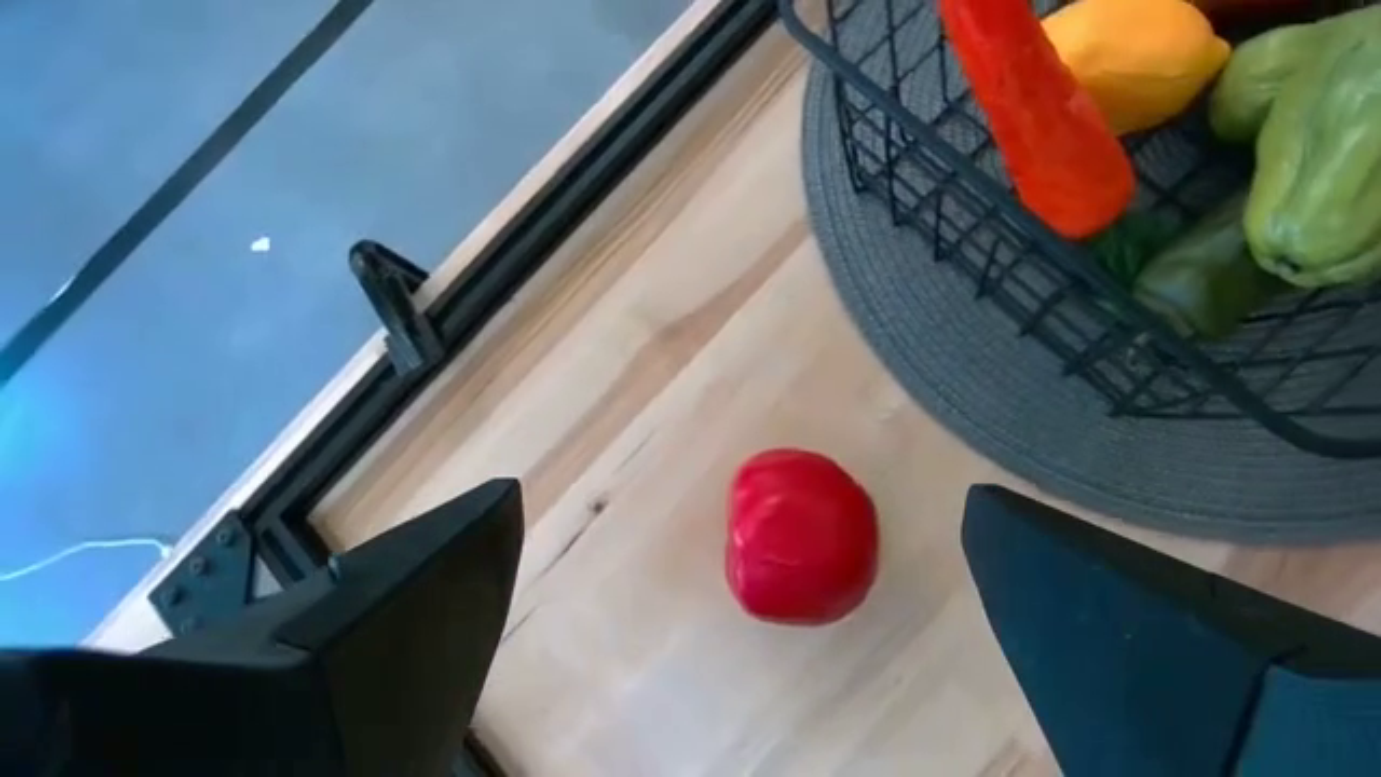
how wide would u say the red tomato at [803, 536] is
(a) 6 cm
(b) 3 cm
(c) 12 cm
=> a
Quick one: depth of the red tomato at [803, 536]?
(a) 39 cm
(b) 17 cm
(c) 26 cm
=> c
